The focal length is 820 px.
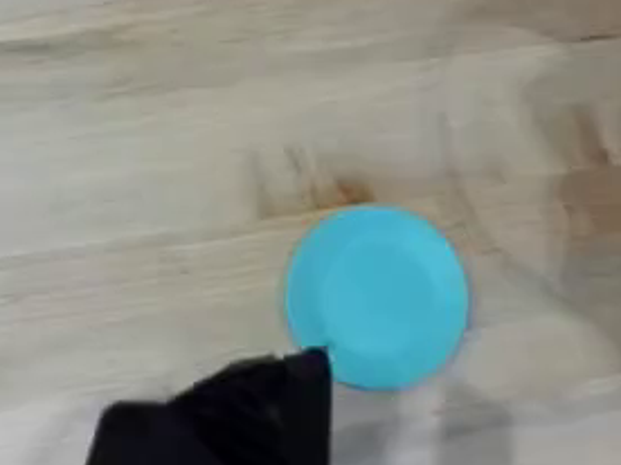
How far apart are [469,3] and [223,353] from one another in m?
0.287

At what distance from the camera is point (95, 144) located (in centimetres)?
52.1

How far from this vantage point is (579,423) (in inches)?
19.98

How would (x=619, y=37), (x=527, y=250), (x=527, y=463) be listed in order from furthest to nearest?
(x=619, y=37)
(x=527, y=250)
(x=527, y=463)

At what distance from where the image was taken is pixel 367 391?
500 millimetres

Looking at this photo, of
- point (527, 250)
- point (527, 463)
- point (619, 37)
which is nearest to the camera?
point (527, 463)

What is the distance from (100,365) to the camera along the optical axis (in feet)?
1.606

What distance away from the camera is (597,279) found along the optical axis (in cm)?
53.1

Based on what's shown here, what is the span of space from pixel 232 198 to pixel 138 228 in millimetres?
61

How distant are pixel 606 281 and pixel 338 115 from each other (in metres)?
0.206

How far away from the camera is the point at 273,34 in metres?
0.549

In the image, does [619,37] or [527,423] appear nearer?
[527,423]

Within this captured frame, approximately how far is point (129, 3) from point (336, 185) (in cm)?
17.7

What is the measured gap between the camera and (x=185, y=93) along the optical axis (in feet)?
1.752

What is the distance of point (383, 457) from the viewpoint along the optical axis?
19.36 inches

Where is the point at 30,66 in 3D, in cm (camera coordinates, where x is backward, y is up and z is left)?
(-52.9, 10.3, 17.5)

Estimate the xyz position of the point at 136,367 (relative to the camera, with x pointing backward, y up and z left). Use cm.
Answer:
(-49.1, -8.2, 10.5)

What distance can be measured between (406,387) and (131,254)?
0.618 ft

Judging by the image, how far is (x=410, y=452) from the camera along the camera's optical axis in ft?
1.620

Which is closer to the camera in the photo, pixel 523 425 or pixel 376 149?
pixel 523 425

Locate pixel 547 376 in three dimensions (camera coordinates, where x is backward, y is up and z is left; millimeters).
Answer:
(-513, -92, -152)

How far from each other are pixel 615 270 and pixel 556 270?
4.0 cm
